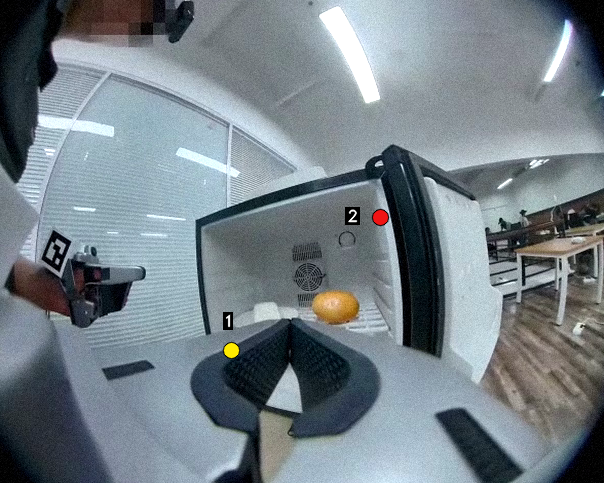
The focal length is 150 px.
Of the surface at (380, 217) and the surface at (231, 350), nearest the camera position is the surface at (231, 350).
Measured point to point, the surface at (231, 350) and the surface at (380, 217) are 0.24 m apart.
